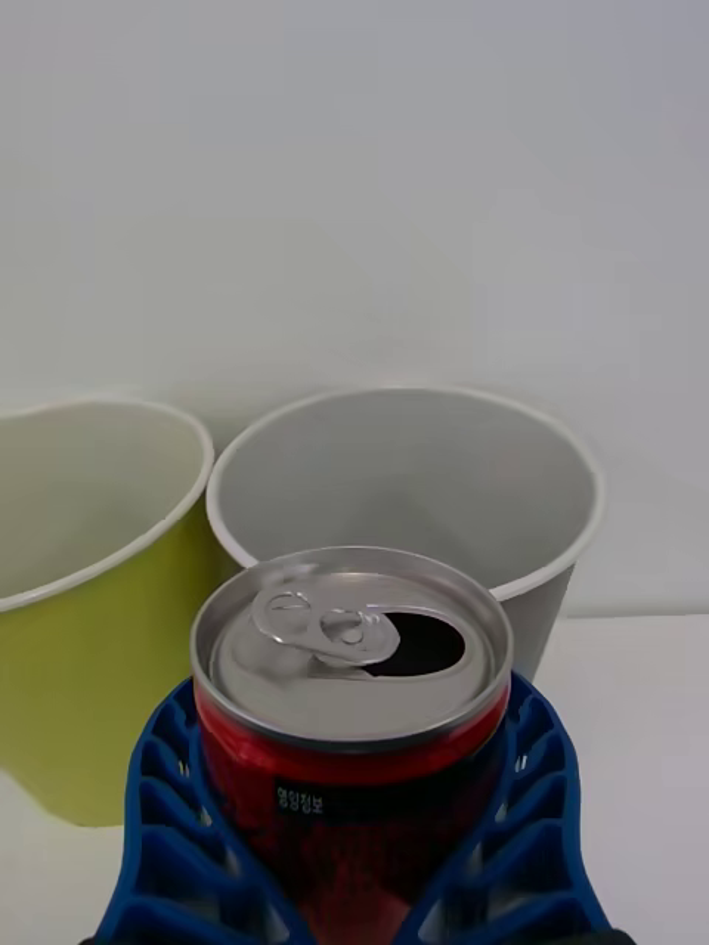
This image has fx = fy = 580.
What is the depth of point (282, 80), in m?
0.31
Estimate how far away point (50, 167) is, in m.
0.33
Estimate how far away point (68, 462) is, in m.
0.42
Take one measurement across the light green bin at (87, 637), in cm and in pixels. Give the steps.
True span ≈ 28.3 cm
Edge pixels: (111, 405), (111, 826)
Apparent span = 826 - 405 = 421 px
